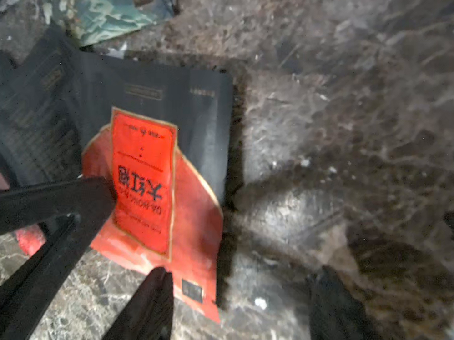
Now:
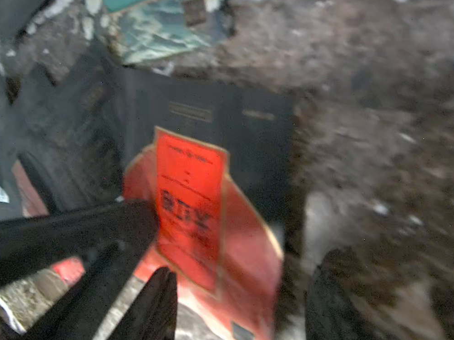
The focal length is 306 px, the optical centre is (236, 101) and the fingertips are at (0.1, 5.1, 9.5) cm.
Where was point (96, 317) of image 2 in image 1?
[53, 283]
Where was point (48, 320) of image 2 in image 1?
[6, 288]
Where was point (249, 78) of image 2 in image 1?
[193, 53]
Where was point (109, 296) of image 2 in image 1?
[66, 263]
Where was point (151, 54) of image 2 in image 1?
[106, 34]
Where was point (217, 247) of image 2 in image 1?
[169, 213]
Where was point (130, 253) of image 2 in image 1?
[87, 224]
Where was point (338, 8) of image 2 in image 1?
out of view
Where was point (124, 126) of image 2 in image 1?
[82, 107]
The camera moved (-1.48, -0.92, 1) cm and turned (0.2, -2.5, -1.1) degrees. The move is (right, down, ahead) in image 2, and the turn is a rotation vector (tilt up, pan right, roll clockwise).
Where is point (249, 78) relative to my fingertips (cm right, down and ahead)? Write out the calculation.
Match in image 1: (193, 53)
Lens distortion: small
With the camera's turn undone = (193, 53) rotated by (-0.2, 2.5, 1.1) degrees = (207, 54)
Shift in x = 207 - 249 = -42 px
Pixels from centre = 207 - 236 = -29 px
Depth = (focal length × move right - pixels from centre × move ahead) / shift = (306 × (-1.48) - (-29) × 1) / (-42) = (-452.88 - (-29)) / (-42) = -423.88 / (-42) = 10.1 cm
Right of the camera = (x - centre x) × depth / focal length = (249 - 236) × 10.1 / 306 = 0.4 cm
Down from the camera = (y - centre y) × depth / focal length = (78 - 101) × 10.1 / 306 = -0.8 cm
Offset = (right, down, depth) - fingertips = (0.4, -0.8, 10.1) - (0.1, 5.1, 9.5) = (0.3, -5.9, 0.6) cm
If I closed now, would that point be between the fingertips? no
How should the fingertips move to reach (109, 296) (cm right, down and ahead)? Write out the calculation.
Match in image 1: (66, 263)
Lens distortion: small
With the camera's turn undone = (66, 263) rotated by (-0.2, 2.5, 1.1) degrees = (80, 258)
Shift in y = 258 - 296 = -38 px
Pixels from centre = 258 - 101 = 157 px
Depth = (focal length × move down - pixels from centre × move ahead) / shift = (306 × (-0.92) - 157 × 1) / (-38) = (-281.52 - 157) / (-38) = -438.52 / (-38) = 11.5 cm
Right of the camera ≈ -4.8 cm
Down from the camera ≈ 6.8 cm
Offset = (right, down, depth) - fingertips = (-4.8, 6.8, 11.5) - (0.1, 5.1, 9.5) = (-4.9, 1.7, 2.0) cm
If I closed now, would that point be between the fingertips? no
